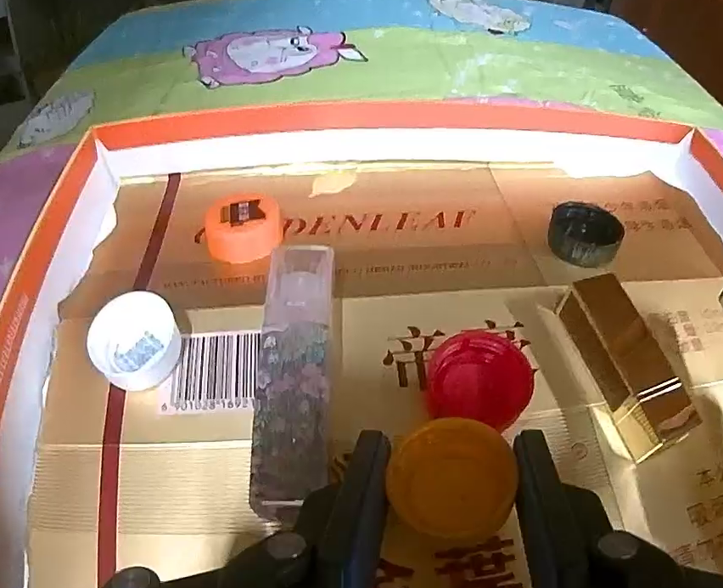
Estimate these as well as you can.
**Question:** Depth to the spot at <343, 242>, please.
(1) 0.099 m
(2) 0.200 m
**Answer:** 2

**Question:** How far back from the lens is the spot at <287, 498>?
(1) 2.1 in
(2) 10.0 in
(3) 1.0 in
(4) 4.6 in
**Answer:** 4

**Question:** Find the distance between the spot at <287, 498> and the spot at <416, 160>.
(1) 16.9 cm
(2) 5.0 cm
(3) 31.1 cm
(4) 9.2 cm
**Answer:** 1

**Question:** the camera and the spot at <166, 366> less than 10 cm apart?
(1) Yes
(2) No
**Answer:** 2

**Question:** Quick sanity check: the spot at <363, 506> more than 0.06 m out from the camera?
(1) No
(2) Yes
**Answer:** 2

